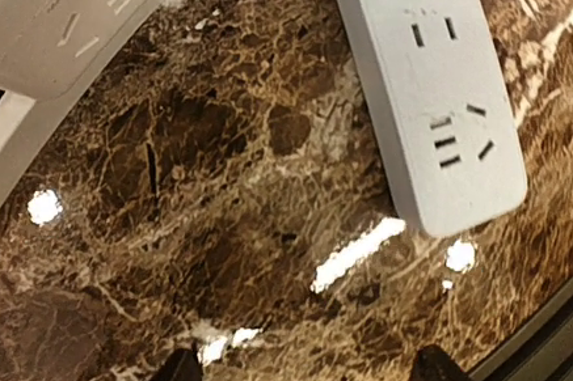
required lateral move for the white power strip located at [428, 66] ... right
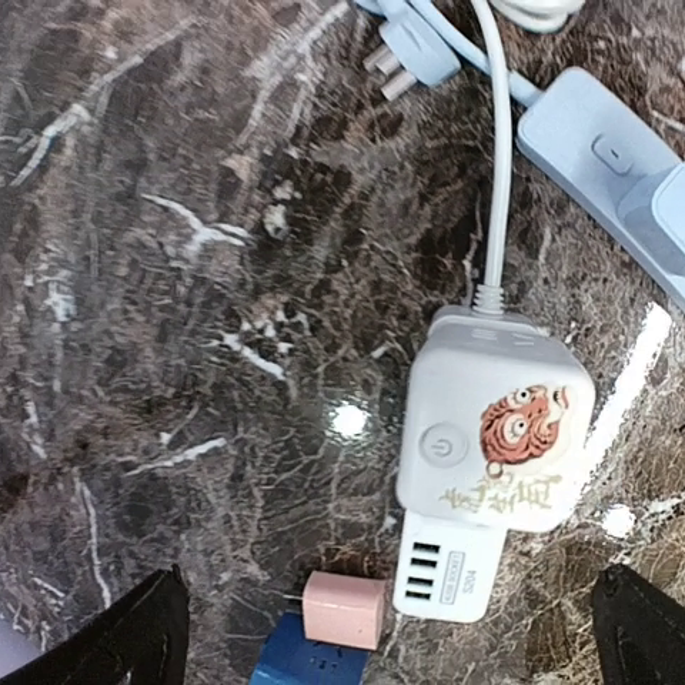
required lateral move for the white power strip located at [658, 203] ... right
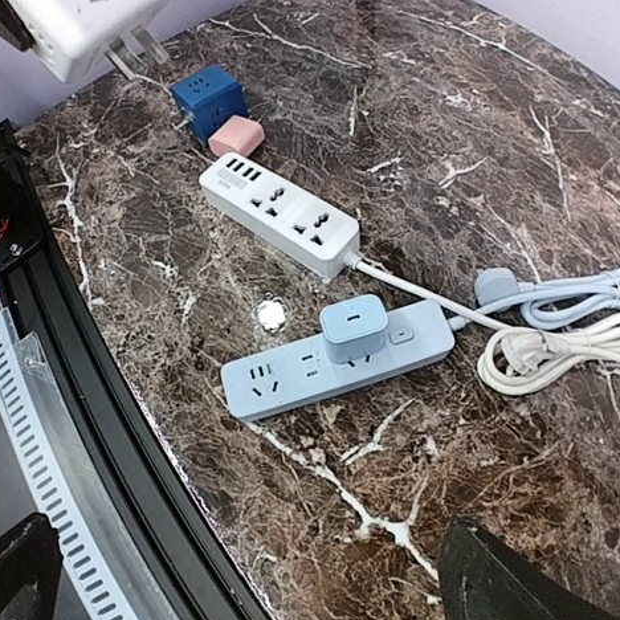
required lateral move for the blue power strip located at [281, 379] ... right
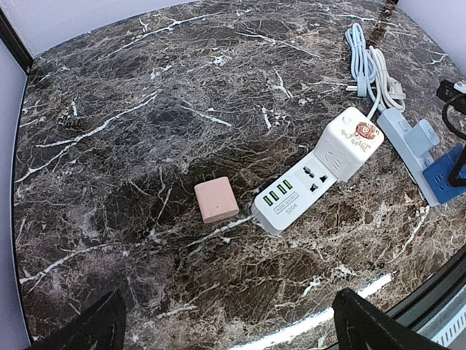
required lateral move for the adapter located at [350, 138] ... right
